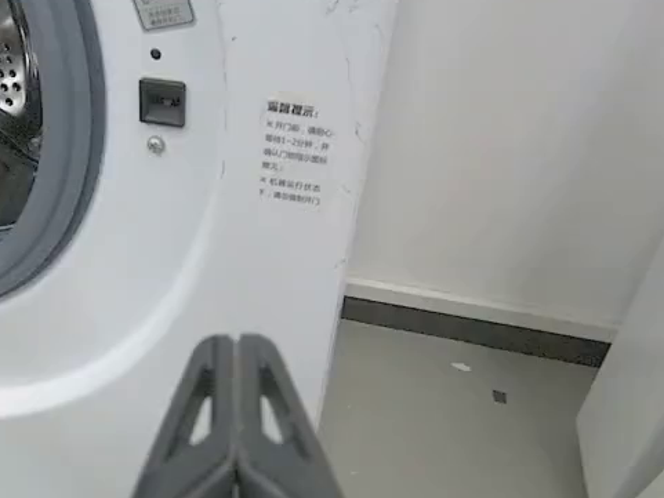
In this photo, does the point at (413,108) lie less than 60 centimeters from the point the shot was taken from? no
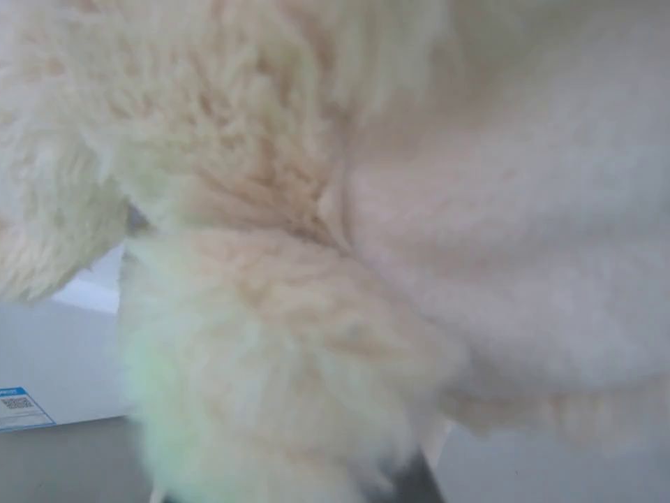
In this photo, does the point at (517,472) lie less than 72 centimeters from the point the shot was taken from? yes
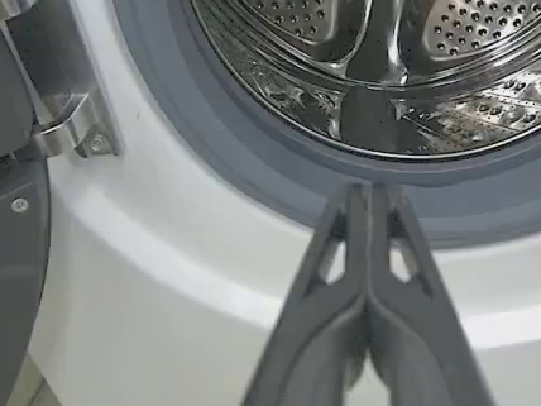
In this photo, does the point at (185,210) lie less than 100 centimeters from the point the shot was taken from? yes
